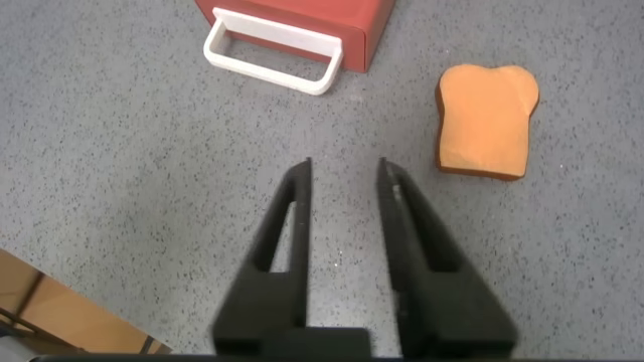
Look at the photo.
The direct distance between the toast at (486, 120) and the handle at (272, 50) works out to 25.4 centimeters.
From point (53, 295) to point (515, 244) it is 146.5 centimeters.
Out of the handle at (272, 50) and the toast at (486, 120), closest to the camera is the toast.
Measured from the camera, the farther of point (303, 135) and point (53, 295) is point (53, 295).
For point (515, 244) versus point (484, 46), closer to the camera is point (515, 244).
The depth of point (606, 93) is 33.3 centimeters.
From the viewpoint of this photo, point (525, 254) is 30.7 centimeters away.
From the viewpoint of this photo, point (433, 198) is 33.0 centimeters away.
